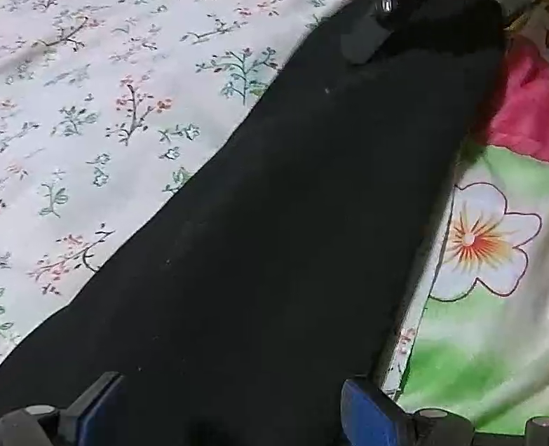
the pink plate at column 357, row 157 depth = not visible
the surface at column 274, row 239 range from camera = 20.4 centimetres
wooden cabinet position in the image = not in the image
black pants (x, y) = column 285, row 226
